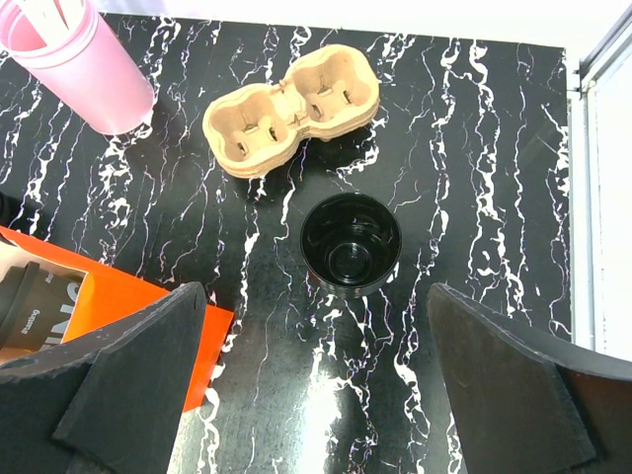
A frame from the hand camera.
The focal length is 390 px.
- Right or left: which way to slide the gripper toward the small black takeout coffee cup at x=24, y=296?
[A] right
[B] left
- B
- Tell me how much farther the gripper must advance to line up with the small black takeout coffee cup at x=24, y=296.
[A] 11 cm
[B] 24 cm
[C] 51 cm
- A
